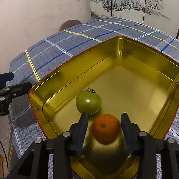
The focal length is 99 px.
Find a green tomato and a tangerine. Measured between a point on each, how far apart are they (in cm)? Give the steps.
Green tomato: at (88, 103), depth ≈ 13.0 cm
Tangerine: at (105, 128), depth ≈ 9.4 cm
Offset across the image ≈ 3.1 cm
Depth offset = 13.0 - 9.4 = 3.6 cm
Distance = √(offset across the image² + depth offset²) = √(3.1² + 3.6²) = 4.8 cm
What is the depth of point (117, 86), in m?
0.181
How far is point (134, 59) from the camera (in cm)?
22.3
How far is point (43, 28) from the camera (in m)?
1.059
